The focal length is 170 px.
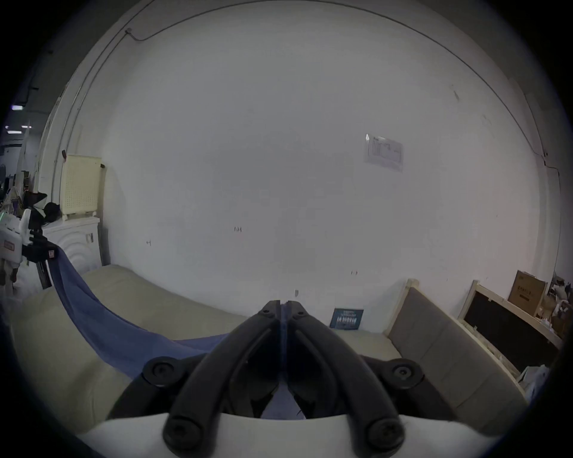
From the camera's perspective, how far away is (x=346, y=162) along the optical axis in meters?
0.74

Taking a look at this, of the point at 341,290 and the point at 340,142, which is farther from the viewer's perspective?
the point at 341,290

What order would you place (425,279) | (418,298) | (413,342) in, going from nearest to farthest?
1. (413,342)
2. (418,298)
3. (425,279)

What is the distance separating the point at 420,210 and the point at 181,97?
158.2 cm

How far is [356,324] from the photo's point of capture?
2.693ft

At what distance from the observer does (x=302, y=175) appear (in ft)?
2.49

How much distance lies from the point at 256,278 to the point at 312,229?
1.231 ft

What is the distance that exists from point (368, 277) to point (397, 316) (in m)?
0.30

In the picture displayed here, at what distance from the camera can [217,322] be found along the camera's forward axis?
72.0cm

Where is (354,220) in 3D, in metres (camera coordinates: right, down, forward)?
(0.326, -0.042, 0.766)

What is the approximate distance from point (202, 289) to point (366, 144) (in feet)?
3.85

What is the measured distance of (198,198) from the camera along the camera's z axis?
0.81 meters

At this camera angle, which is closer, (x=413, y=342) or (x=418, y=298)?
(x=413, y=342)

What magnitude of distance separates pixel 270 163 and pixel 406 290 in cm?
96.8

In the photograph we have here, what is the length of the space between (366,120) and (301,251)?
75.5 cm

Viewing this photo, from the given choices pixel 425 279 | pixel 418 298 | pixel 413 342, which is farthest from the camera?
pixel 425 279

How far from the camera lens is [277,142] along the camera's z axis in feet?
2.45

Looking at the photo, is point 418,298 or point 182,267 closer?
point 418,298

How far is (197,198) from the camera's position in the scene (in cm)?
80.6

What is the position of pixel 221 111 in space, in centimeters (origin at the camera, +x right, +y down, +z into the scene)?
(-35.4, -64.5, 74.0)

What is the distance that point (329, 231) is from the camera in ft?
2.56

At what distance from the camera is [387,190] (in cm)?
73.4

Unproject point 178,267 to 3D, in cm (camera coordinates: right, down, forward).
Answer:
(-64.2, 22.6, 85.6)
